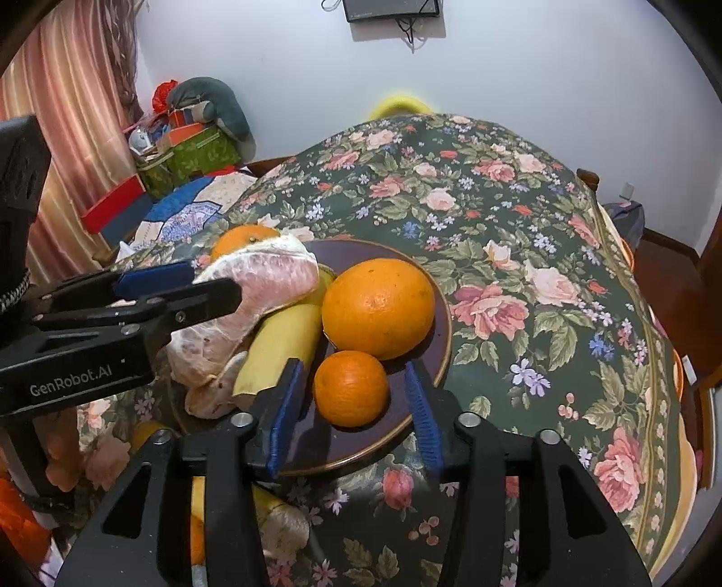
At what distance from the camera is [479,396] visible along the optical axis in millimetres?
134

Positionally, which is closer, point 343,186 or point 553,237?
point 553,237

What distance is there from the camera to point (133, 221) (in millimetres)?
790

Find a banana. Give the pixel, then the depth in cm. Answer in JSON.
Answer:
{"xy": [280, 347], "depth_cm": 14.0}

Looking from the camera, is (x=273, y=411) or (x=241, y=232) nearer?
(x=273, y=411)

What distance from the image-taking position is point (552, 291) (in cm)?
18.5

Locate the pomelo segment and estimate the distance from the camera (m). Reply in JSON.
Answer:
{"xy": [266, 275], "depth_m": 0.155}

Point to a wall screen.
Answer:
(392, 9)

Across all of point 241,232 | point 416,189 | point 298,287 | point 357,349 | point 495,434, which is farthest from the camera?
point 416,189

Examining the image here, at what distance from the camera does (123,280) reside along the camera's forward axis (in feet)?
0.41

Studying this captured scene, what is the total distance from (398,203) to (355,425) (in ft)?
0.83

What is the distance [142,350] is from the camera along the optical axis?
6.9 cm

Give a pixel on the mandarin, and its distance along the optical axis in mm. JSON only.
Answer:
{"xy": [351, 388], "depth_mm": 115}

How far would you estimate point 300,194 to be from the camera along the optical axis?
347 mm

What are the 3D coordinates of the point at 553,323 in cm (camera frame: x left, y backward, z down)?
(-13.7, -15.4, 1.6)

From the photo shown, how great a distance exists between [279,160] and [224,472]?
3.034 feet

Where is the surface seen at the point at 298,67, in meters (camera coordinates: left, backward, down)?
(0.269, -1.003, -1.134)

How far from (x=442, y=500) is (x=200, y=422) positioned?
0.446ft

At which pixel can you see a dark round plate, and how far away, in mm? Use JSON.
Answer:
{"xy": [440, 342], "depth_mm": 146}

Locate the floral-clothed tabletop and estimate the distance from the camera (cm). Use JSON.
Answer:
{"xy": [518, 252], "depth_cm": 22.0}

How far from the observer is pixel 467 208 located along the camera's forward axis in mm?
285

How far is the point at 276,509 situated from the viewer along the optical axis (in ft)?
0.30

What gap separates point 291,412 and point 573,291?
23.3 centimetres
